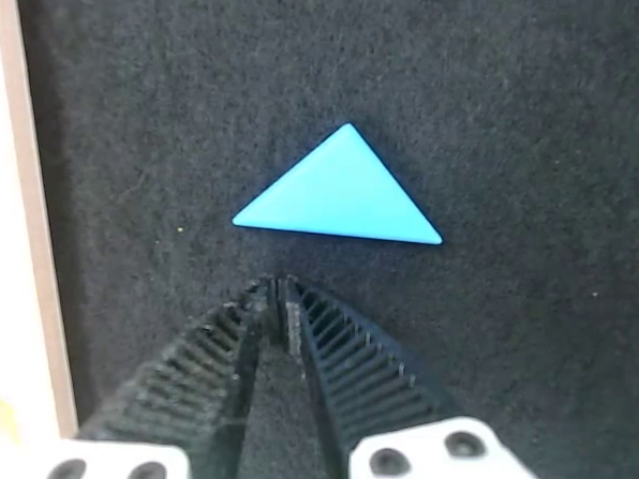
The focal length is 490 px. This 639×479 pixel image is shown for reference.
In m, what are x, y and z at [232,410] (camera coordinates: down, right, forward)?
(0.030, -0.015, 0.086)

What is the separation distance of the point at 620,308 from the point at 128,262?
12.3cm

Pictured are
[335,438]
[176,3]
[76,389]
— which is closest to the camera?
[335,438]

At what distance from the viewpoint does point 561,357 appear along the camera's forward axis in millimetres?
127

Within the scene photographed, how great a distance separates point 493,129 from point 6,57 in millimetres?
110

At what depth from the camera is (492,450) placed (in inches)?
2.94

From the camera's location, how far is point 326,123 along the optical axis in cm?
11.3

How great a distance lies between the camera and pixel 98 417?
82 millimetres

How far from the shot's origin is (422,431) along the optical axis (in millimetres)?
78

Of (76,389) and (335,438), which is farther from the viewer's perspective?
(76,389)

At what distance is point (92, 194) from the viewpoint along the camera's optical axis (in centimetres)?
11.8

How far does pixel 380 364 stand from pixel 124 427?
0.151 feet

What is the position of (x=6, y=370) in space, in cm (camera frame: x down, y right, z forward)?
(3.4, -8.0, 12.6)

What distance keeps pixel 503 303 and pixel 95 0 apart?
4.70 inches

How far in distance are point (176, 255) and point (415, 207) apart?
59mm

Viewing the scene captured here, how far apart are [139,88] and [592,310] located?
12.2 cm

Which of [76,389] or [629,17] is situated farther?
[76,389]

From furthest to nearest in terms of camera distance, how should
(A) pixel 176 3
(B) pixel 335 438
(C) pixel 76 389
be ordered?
1. (C) pixel 76 389
2. (A) pixel 176 3
3. (B) pixel 335 438

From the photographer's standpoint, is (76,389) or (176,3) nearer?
(176,3)

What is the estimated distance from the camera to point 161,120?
113 millimetres

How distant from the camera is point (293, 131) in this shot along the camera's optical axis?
113 mm

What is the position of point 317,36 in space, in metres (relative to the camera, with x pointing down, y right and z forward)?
(-0.045, 0.000, 0.108)

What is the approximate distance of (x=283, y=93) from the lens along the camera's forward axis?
0.365ft
